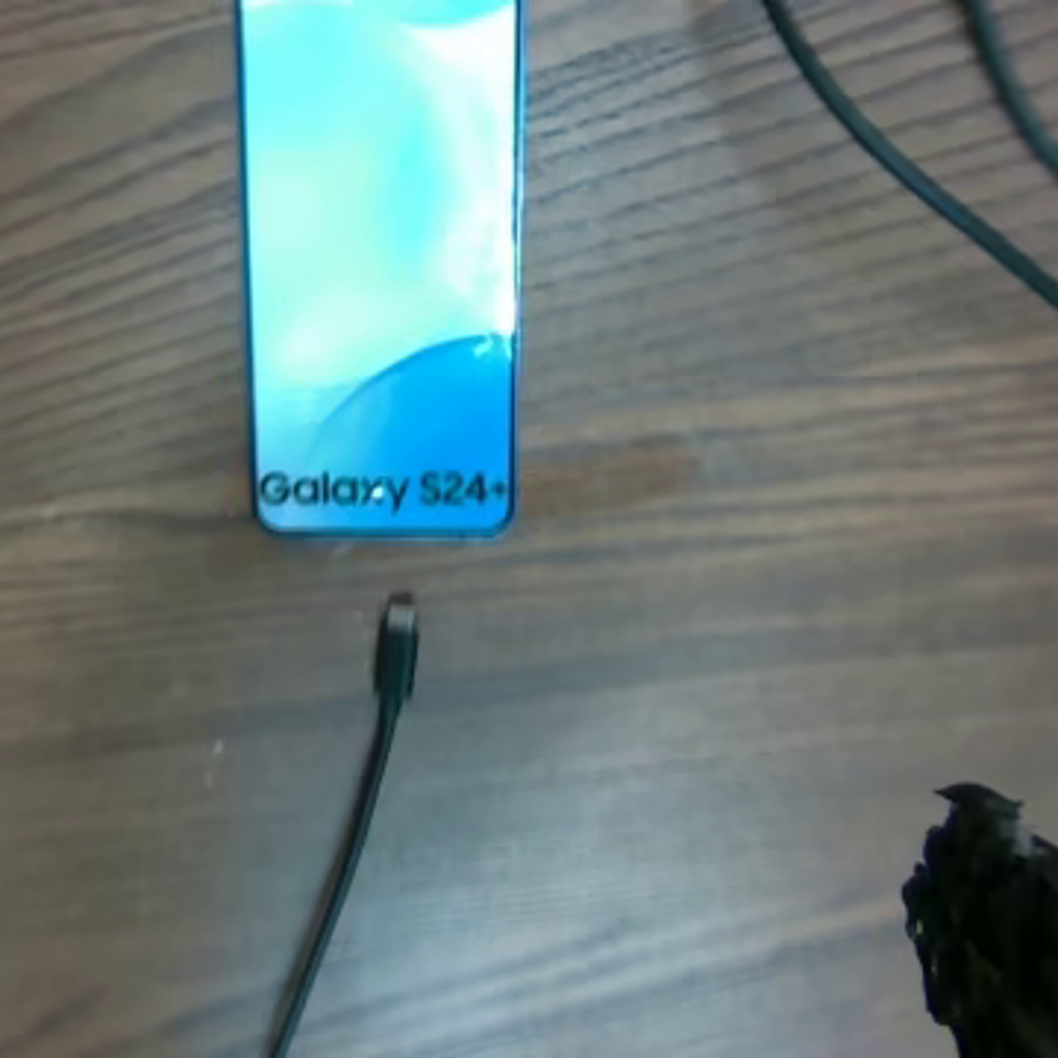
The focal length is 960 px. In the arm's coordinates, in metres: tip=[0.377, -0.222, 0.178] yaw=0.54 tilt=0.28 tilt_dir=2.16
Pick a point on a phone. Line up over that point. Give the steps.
Phone: at (383, 77)
Where the gripper would land: (406, 535)
Gap right in the picture ≈ -0.007 m
Gap up in the picture ≈ 0.122 m
Picture right, in the arm's axes = (cos(yaw), sin(yaw)) = (cos(0.54), sin(0.54)) = (0.858, 0.514)
Picture up, in the arm's axes = (-sin(yaw), cos(yaw)) = (-0.514, 0.858)
Move = gap right × picture right + gap up × picture up = -0.007 × (0.858, 0.514) + 0.122 × (-0.514, 0.858) = (-0.069, 0.101) m
Target = tip + move = (0.377, -0.222) + (-0.069, 0.101) = (0.308, -0.121) m
Distance to move = √((-0.069)² + 0.101²) = 0.122 m
Lined up to begin with (within 0.02 m)? 0.122 ≥ 0.02, so no
